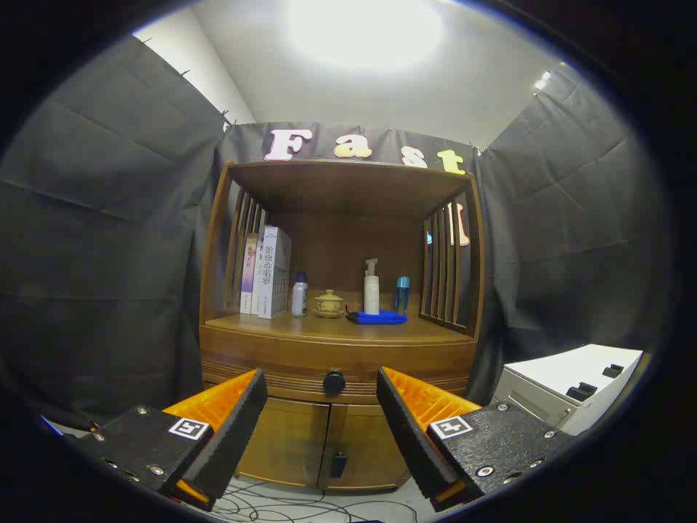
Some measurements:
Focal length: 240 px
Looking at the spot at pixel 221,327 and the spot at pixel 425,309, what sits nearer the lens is the spot at pixel 221,327.
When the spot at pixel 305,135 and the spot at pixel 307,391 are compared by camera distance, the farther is the spot at pixel 305,135.
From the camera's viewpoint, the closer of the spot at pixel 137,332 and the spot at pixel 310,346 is the spot at pixel 310,346.
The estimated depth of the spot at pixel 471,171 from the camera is 141 cm.
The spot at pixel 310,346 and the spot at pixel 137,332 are 77 cm apart.
